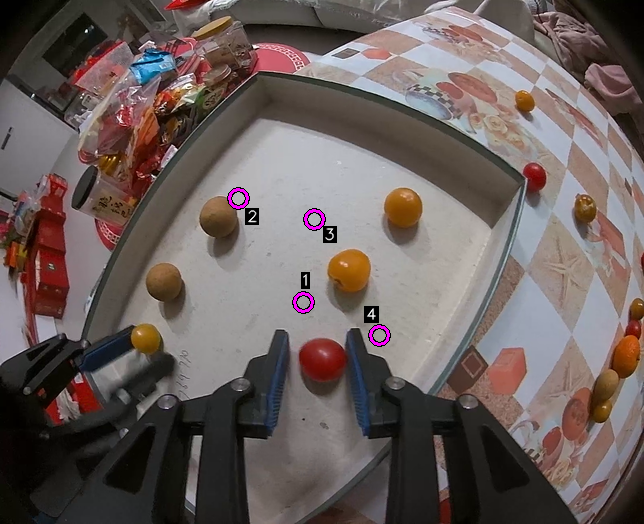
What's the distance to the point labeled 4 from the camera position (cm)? 12.5 cm
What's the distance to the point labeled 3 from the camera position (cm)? 14.4 cm
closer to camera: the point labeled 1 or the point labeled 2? the point labeled 1
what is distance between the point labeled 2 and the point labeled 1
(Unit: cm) 8.5 cm
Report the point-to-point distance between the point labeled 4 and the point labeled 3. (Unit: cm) 7.5 cm
